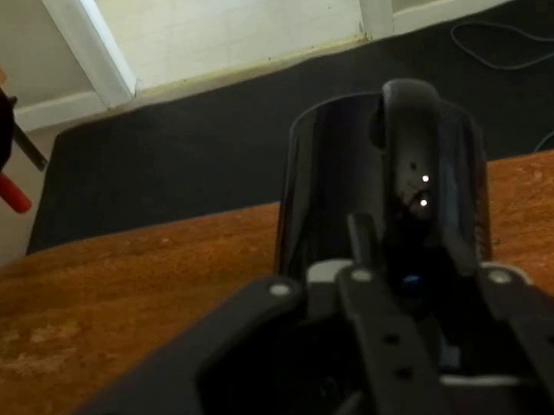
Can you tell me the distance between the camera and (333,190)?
16.1 cm

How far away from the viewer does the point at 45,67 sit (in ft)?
6.20

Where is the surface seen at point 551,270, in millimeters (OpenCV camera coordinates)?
(155, 36, 316)

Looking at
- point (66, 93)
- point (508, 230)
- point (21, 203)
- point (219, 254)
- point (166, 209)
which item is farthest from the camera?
point (66, 93)

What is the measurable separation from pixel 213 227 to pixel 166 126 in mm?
1392

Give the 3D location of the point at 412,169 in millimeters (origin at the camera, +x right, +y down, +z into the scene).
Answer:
(36, -10, 149)

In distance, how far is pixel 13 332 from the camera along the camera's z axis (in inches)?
15.39

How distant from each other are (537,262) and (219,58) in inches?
64.41

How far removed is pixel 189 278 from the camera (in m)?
0.38

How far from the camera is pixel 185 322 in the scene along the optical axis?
36.0cm

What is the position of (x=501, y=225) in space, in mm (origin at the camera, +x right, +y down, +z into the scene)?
(137, 11, 342)

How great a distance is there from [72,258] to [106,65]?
1.59 meters

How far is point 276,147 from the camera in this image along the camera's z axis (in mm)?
1530

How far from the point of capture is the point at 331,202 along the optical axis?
6.28 inches

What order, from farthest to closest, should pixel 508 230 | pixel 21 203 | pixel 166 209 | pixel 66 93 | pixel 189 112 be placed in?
pixel 66 93
pixel 189 112
pixel 166 209
pixel 21 203
pixel 508 230

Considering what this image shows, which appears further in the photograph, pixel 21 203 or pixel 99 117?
pixel 99 117

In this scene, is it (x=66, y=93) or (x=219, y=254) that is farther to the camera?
(x=66, y=93)

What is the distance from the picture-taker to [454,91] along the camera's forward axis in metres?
1.49

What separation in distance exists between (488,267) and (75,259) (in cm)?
34.9

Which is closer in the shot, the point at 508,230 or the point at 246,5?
the point at 508,230

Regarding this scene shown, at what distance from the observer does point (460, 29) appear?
165.7 cm

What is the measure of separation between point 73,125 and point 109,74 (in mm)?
208

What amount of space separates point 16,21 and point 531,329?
1.98 meters
